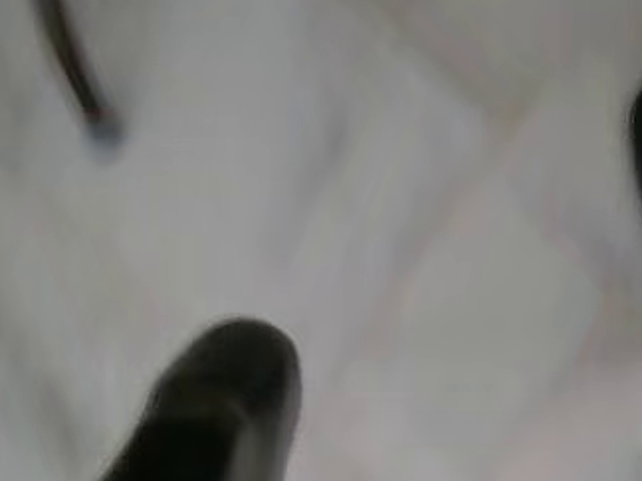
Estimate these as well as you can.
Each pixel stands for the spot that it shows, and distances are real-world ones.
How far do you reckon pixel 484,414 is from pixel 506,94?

24.1 cm

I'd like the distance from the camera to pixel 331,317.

62.9 cm

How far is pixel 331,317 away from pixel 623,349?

22.3 cm

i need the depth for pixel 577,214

57.4 cm

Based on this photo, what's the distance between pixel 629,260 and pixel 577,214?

5.0 cm

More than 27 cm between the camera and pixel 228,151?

Yes

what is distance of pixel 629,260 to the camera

56.7 cm

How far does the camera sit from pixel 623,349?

57.3 cm

